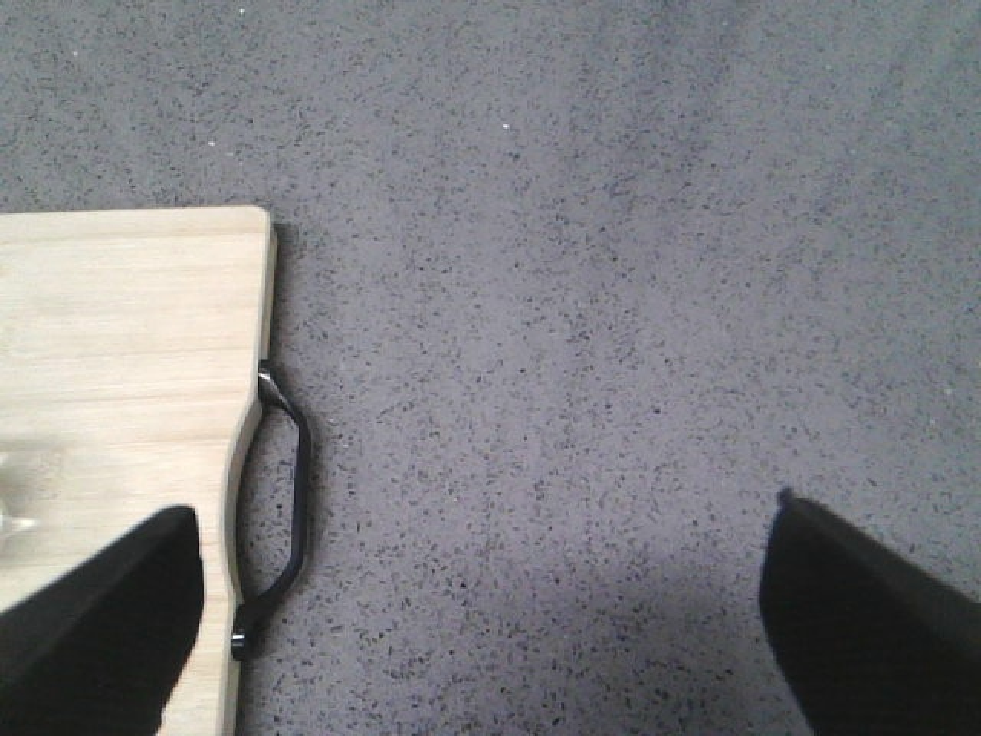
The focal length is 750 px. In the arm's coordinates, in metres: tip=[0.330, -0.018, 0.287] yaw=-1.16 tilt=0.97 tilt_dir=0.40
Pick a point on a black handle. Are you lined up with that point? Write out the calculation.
Black handle: at (253, 612)
Spot straight below the gripper: (498, 731)
Gap right in the image ≈ -0.083 m
Gap up in the image ≈ 0.036 m
Image right, in the arm's axes = (cos(yaw), sin(yaw)) = (cos(-1.16), sin(-1.16)) = (0.399, -0.917)
Image up, in the arm's axes = (-sin(yaw), cos(yaw)) = (0.917, 0.399)
Move = gap right · image right + gap up · image up = -0.083 · (0.399, -0.917) + 0.036 · (0.917, 0.399) = (0.000, 0.090) m
New position = tip + move = (0.330, -0.018) + (0.000, 0.090) = (0.330, 0.072) m
Distance to move = √(0.000² + 0.090²) = 0.090 m
Lined up (within 0.02 m)? 0.090 ≥ 0.02, so no
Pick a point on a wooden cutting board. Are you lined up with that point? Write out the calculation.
Wooden cutting board: at (134, 310)
Spot straight below the gripper: (498, 731)
Gap right in the image ≈ -0.148 m
Gap up in the image ≈ 0.157 m
Image right, in the arm's axes = (cos(yaw), sin(yaw)) = (cos(-1.16), sin(-1.16)) = (0.399, -0.917)
Image up, in the arm's axes = (-sin(yaw), cos(yaw)) = (0.917, 0.399)
Move = gap right · image right + gap up · image up = -0.148 · (0.399, -0.917) + 0.157 · (0.917, 0.399) = (0.085, 0.198) m
New position = tip + move = (0.330, -0.018) + (0.085, 0.198) = (0.415, 0.180) m
Distance to move = √(0.085² + 0.198²) = 0.215 m
Lined up (within 0.02 m)? 0.215 ≥ 0.02, so no
